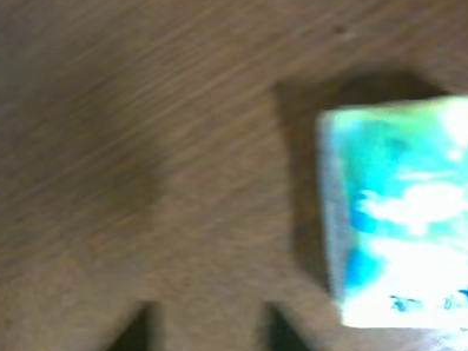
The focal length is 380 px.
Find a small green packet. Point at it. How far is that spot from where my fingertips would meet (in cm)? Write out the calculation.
Where the fingertips would meet: at (206, 320), depth ≈ 9.5 cm
Small green packet: at (414, 153), depth ≈ 11.4 cm
Forward = object depth − fingertip depth = 11.4 − 9.5 = 1.9 cm
Right of the fingertips ≈ 6.2 cm
Down from the fingertips ≈ -4.3 cm
Total distance = √(forward² + right² + down²) = √(1.9² + 6.2² + (-4.3)²) = 7.8 cm
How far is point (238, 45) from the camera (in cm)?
15.3
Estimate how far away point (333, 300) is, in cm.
15.3
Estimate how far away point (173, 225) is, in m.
0.162
